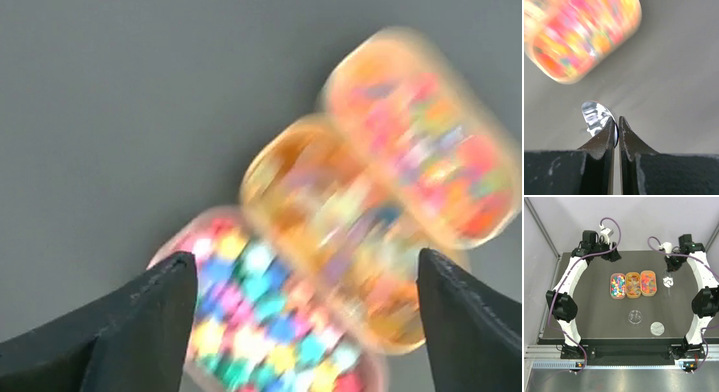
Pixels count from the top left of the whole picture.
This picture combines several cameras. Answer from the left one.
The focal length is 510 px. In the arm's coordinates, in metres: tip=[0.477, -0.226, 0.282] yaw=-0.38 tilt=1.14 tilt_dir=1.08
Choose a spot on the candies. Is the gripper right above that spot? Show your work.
Candies: pixel (270, 353)
Going straight down, the gripper lands at: (236, 303)
Error right in the picture: about 0.027 m
Error up in the picture: about -0.035 m
Picture right, in the arm's axes = (cos(yaw), sin(yaw)) = (cos(-0.38), sin(-0.38)) = (0.929, -0.371)
Picture up, in the arm's axes = (-sin(yaw), cos(yaw)) = (0.371, 0.929)
Move = error right * picture right + error up * picture up = 0.027 * (0.929, -0.371) + (-0.035) * (0.371, 0.929) = (0.012, -0.043) m
Target = tip + move = (0.477, -0.226) + (0.012, -0.043) = (0.489, -0.269) m
Length of the move = sqrt(0.012^2 + (-0.043)^2) = 0.045 m
Lined up (within 0.02 m)? 0.045 >= 0.02, so no
